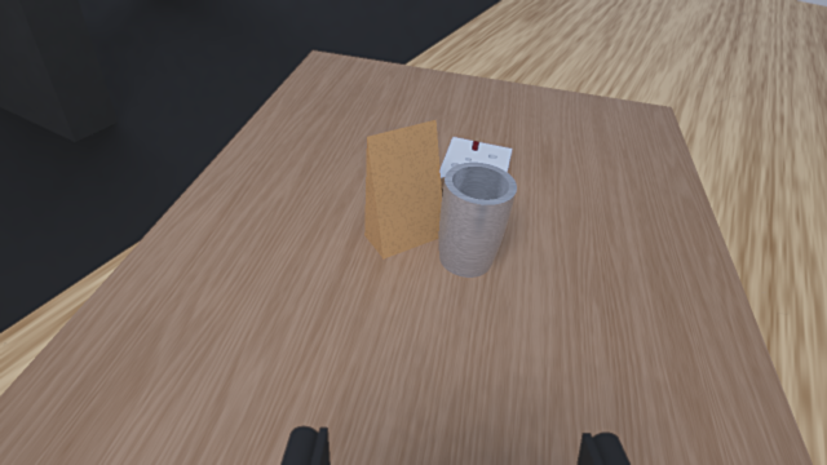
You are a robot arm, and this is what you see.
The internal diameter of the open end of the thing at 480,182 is 4 cm.
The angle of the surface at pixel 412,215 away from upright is 19 degrees.
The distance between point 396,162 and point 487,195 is 7 cm.
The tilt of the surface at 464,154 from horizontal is 1 degree.
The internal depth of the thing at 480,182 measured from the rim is 7 cm.
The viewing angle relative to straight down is 49 degrees.
